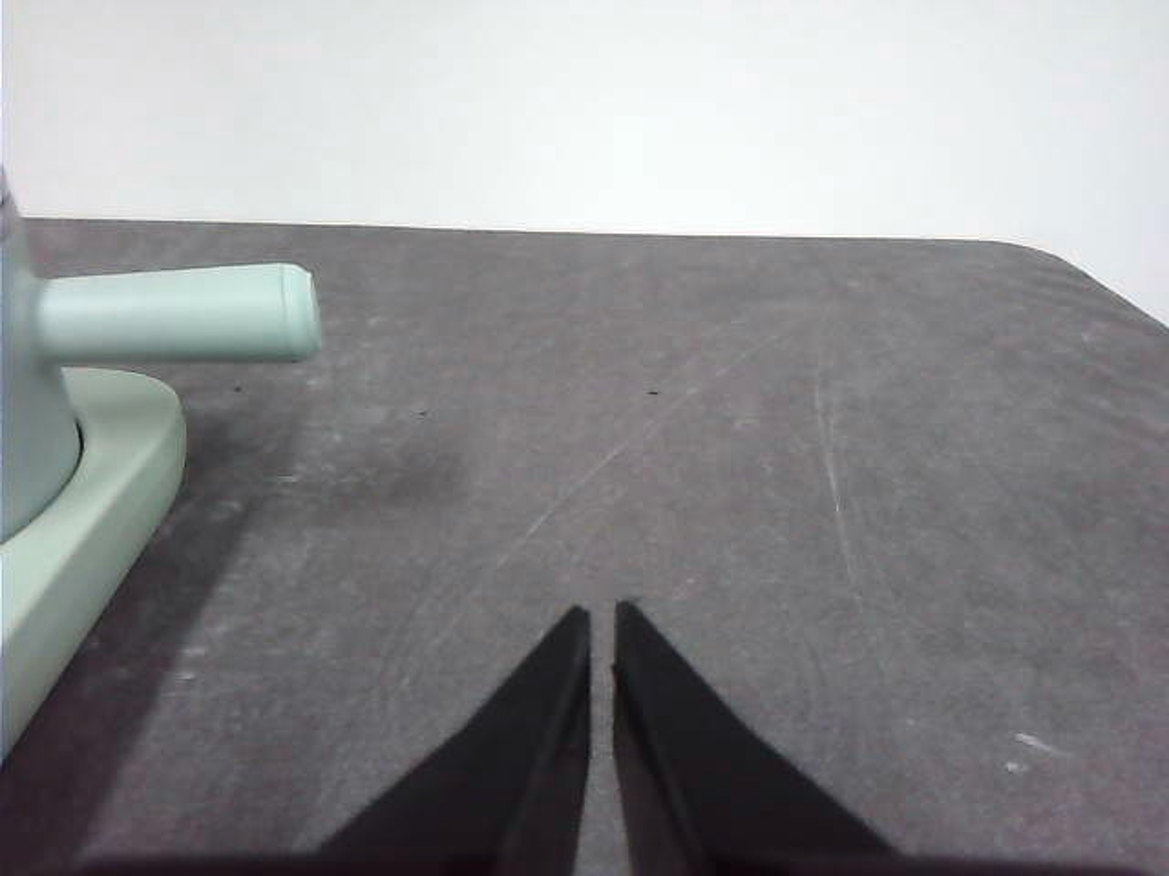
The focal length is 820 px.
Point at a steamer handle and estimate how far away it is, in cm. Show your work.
Location: (174, 312)
Endpoints: (176, 271), (180, 361)
Size in pixels = sqrt((180 - 176)^2 + (361 - 271)^2) = 90 px
Actual size: about 2.8 cm
Distance from the camera = focal length * actual size / size in pixels = 820 * 2.8 / 90 = 25.5 cm
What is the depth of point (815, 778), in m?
0.255
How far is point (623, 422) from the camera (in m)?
0.435
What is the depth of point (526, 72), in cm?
64.9
